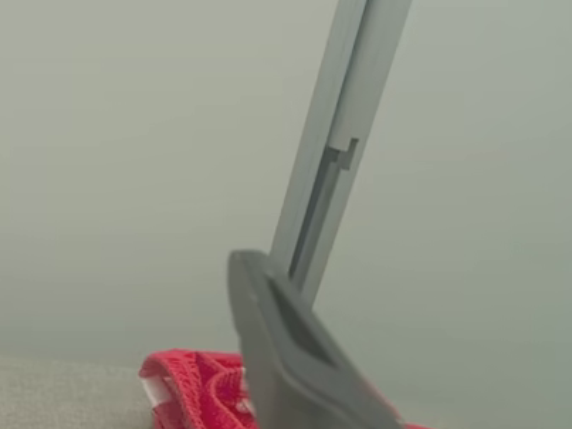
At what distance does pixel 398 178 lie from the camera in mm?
812

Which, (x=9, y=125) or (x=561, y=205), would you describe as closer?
(x=9, y=125)

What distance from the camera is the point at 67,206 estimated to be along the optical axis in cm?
67.4

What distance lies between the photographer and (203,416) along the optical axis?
338mm

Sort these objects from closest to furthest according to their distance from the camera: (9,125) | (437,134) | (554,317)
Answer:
1. (9,125)
2. (437,134)
3. (554,317)

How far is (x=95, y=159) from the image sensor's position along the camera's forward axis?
2.209 feet

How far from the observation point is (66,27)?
0.626 metres

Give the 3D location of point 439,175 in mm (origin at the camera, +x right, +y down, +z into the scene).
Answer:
(159, -42, 825)

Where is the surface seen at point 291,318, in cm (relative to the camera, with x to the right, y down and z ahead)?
(0.0, 1.4, 9.4)

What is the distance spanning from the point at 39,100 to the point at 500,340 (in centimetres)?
61.1

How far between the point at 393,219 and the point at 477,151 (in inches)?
4.47

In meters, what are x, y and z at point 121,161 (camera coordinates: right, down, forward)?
(-0.162, -0.053, 0.683)

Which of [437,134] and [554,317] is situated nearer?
[437,134]

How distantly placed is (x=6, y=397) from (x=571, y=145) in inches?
27.20

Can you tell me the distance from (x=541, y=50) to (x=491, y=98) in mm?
69

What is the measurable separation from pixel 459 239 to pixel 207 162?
310mm

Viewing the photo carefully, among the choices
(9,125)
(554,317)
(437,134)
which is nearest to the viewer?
(9,125)

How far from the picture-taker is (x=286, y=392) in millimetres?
82

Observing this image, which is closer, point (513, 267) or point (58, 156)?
point (58, 156)

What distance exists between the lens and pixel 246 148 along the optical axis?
2.397 feet

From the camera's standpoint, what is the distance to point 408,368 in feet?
2.911

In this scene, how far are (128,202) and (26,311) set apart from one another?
158mm

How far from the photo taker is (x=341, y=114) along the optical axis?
2.539 ft
